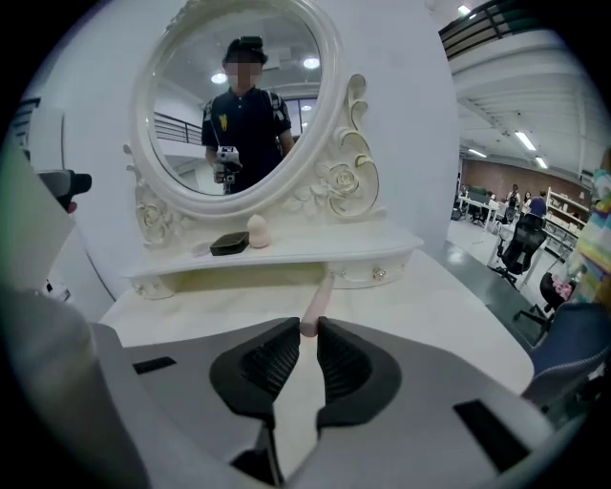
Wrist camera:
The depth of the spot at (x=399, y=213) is 34.3 centimeters.
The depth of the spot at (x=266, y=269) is 33.4 centimeters.
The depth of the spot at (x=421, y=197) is 33.4 centimeters.
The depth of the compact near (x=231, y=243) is 24.3 centimeters.
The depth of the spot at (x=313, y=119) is 23.5 centimeters.
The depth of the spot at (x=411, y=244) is 21.6 centimeters.
